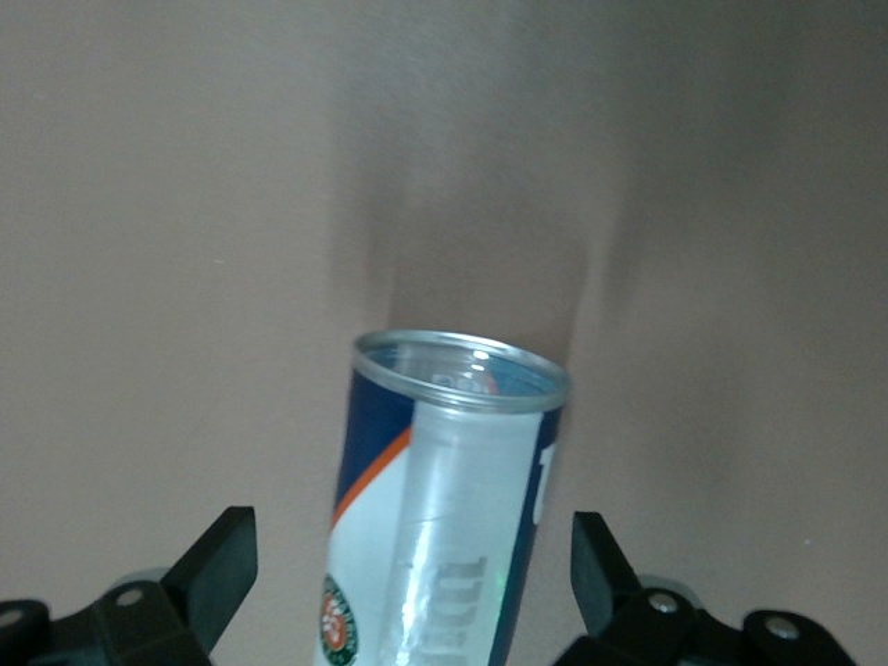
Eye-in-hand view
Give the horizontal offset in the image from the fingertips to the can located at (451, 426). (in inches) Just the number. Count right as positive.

0.4

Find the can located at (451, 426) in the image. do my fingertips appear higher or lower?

lower

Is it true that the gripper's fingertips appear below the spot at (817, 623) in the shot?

no

